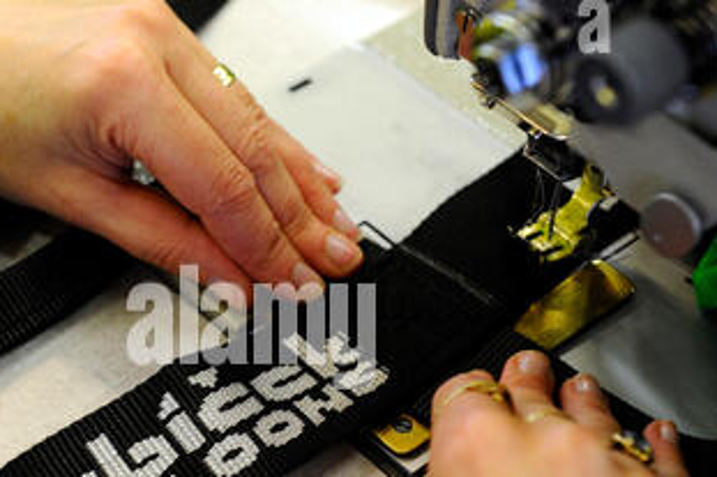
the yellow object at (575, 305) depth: 53.7 centimetres.
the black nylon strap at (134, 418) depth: 52.3 centimetres.
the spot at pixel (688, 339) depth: 53.1 centimetres.
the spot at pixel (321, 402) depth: 52.4 centimetres.
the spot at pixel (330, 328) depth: 54.3 centimetres.
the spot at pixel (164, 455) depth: 51.6 centimetres.
